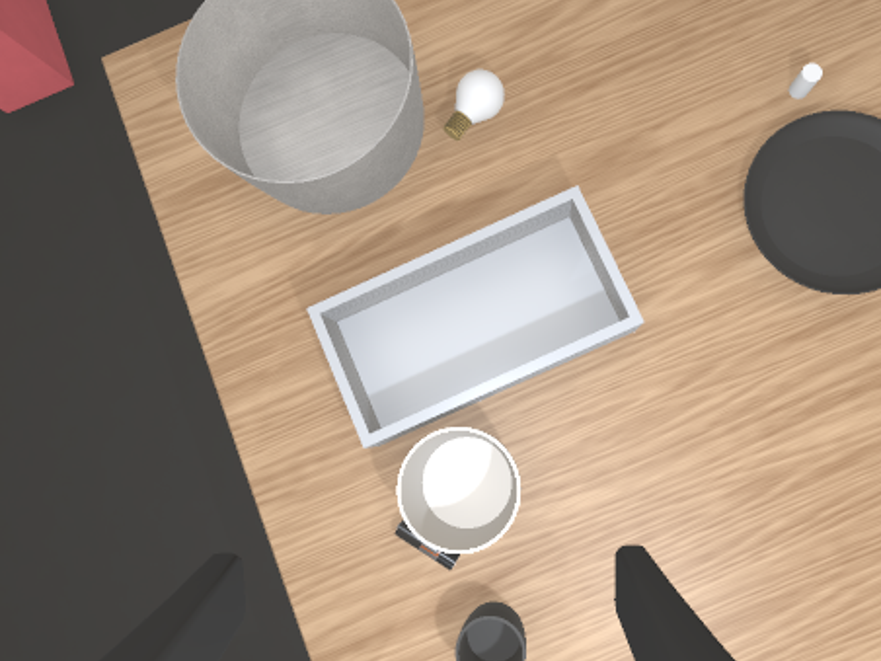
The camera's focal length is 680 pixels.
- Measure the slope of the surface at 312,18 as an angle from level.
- about 85°
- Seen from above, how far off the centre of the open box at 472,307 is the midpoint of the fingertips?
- about 11.0 centimetres
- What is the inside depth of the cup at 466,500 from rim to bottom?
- about 5.7 centimetres
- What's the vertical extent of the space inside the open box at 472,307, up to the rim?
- about 4.3 centimetres
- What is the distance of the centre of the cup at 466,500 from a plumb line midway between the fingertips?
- about 3.3 centimetres
